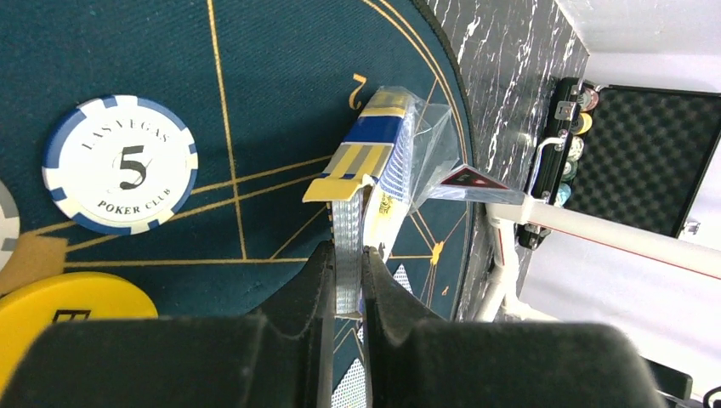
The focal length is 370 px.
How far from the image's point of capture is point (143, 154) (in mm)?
105

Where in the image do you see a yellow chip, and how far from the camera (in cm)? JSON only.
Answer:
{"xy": [64, 310], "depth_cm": 9.7}

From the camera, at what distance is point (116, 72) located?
0.096 m

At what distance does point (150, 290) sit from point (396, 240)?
0.172 meters

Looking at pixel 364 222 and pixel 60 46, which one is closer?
pixel 60 46

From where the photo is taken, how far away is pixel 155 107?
0.104 meters

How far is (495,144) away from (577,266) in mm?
624

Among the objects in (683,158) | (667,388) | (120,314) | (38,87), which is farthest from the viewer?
(683,158)

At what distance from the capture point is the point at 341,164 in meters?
0.134

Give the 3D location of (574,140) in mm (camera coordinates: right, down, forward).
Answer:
(424, -129, 701)

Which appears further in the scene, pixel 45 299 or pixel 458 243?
pixel 458 243

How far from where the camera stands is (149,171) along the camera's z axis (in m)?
0.107

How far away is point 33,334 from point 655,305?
102.1 cm

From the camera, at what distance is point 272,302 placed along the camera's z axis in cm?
8.6

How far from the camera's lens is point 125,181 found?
0.103 m

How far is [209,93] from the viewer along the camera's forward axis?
0.119 m

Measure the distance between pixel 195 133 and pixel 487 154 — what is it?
338 mm

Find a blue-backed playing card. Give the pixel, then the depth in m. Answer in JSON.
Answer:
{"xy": [347, 229], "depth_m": 0.127}

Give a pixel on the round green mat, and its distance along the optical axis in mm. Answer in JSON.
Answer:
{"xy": [281, 76], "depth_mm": 140}

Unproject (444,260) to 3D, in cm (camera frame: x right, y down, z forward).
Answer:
(8.9, 5.2, 36.1)
